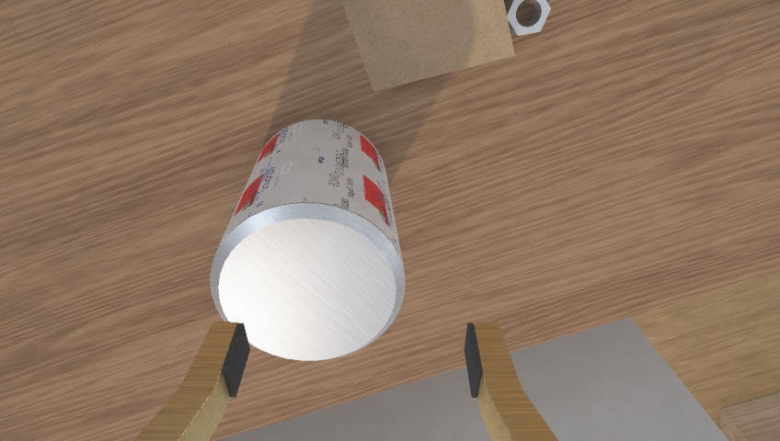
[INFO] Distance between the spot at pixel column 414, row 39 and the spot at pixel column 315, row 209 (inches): 4.5
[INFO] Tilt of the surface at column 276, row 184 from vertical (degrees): 0
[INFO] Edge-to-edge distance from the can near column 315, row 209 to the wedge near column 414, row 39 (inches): 0.9
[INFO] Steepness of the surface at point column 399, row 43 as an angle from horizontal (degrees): 22
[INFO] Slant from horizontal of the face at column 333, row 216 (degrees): 44
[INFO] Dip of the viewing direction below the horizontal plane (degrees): 61
